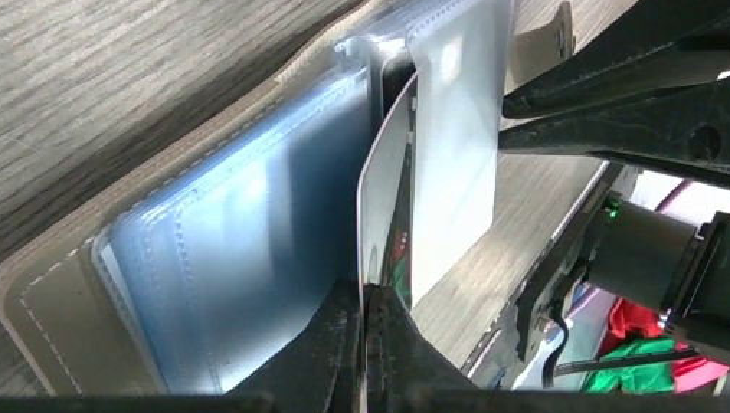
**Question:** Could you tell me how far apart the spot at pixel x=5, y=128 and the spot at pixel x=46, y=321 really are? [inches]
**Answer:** Roughly 1.2 in.

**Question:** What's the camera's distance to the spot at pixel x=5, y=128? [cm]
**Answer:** Roughly 8.4 cm.

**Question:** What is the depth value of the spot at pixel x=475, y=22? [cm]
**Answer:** Roughly 15.4 cm.

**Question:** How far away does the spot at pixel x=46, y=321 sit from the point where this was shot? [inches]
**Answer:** Roughly 3.8 in.

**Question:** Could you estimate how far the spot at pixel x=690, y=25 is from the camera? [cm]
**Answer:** Roughly 13.2 cm.

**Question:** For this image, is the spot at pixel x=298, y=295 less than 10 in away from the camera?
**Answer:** Yes.

